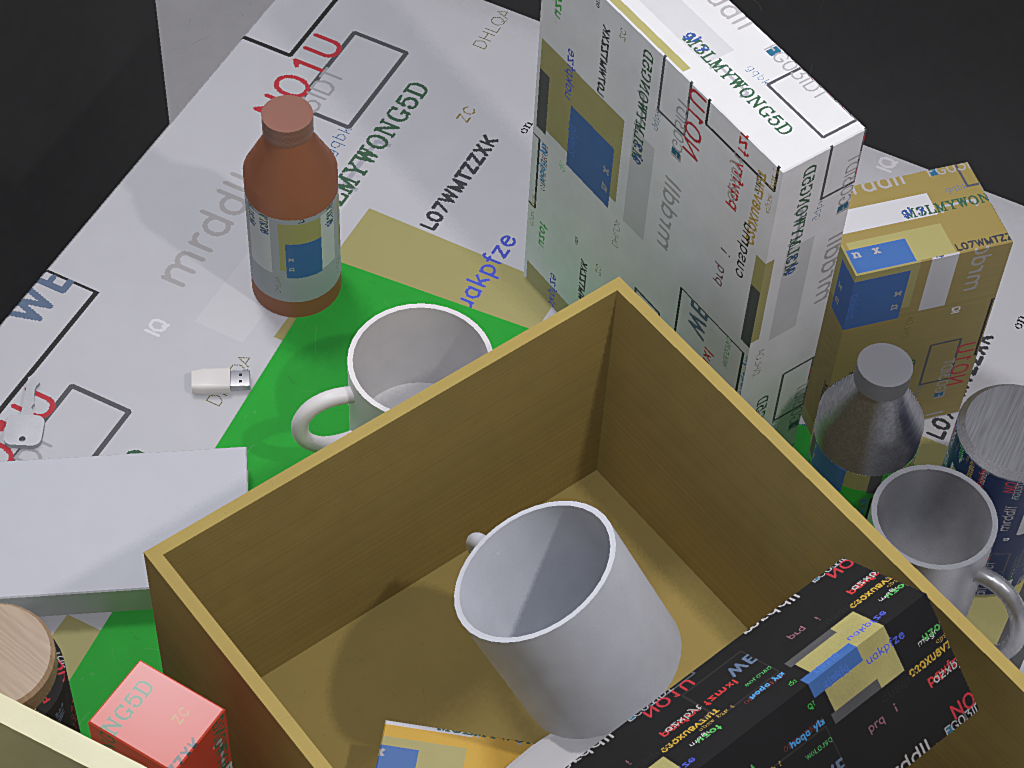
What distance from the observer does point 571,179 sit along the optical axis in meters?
1.341

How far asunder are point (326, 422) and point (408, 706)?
0.664 feet

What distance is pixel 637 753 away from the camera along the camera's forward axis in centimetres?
104.8

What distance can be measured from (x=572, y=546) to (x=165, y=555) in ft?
0.712

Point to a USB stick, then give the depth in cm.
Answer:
[219, 381], 139.1 cm

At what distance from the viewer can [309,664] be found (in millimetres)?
1279

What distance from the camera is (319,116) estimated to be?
5.052 ft

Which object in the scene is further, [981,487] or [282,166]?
[282,166]

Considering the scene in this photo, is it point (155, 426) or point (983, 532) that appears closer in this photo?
point (983, 532)

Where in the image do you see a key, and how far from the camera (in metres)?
[26,421], 1.373 metres

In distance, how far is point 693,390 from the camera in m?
1.219

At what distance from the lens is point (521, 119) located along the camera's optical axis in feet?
5.070

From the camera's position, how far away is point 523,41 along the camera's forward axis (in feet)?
5.218

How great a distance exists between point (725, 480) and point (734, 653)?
0.566ft

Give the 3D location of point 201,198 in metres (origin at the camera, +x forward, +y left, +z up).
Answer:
(1.491, 0.201, 0.120)

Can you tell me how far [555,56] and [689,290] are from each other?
0.496 ft

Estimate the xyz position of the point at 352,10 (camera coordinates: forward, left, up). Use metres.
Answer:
(1.603, 0.111, 0.260)

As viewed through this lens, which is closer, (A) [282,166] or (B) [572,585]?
(B) [572,585]

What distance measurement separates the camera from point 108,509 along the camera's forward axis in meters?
1.313
